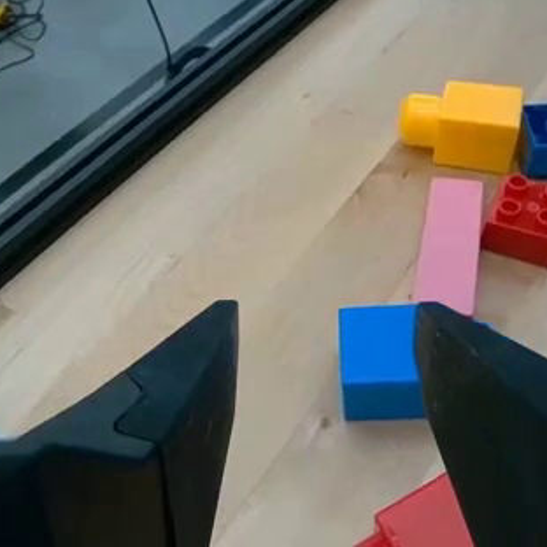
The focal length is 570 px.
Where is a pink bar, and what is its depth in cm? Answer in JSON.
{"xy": [449, 244], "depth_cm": 24.4}
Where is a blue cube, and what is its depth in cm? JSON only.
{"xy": [379, 362], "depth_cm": 19.5}
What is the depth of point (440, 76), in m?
0.345
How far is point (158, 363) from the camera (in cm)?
7.8
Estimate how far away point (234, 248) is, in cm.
27.6
